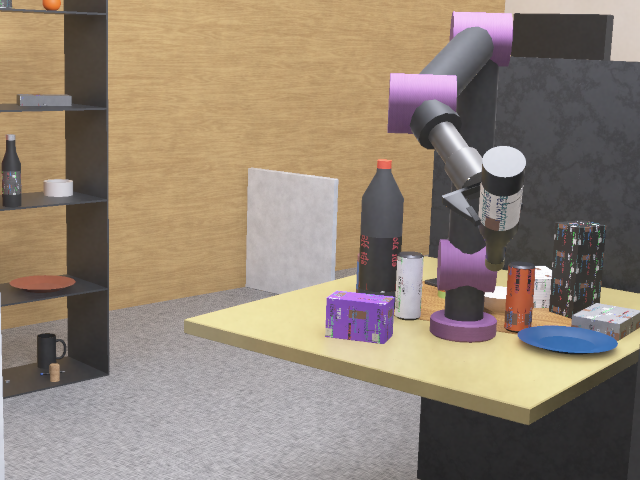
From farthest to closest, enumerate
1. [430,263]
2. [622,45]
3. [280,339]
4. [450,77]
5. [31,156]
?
1. [622,45]
2. [31,156]
3. [430,263]
4. [280,339]
5. [450,77]

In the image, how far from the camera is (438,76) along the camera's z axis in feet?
5.567

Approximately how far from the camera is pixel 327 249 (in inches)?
188.80

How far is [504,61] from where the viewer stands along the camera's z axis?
192.7cm

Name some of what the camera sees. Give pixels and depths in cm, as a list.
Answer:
- box [359,317]: 197.3 cm
- can [409,285]: 212.2 cm

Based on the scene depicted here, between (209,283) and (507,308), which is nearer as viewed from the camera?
(507,308)

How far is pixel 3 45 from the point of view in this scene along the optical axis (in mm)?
4087

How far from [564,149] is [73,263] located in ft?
6.512

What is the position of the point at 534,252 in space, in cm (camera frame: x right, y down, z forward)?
(53.6, 3.1, 263.9)

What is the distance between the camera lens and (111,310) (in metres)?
4.627

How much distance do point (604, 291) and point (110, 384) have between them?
1.869 m

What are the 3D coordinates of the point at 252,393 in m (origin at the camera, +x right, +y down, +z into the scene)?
(-0.231, 0.525, 3.609)

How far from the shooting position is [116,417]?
3340 millimetres

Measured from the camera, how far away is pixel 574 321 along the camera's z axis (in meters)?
2.085

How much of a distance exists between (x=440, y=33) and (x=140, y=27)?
6.525 feet

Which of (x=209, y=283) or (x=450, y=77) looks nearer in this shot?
(x=450, y=77)

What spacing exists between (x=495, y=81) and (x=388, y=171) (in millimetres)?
337

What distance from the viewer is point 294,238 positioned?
4907 millimetres
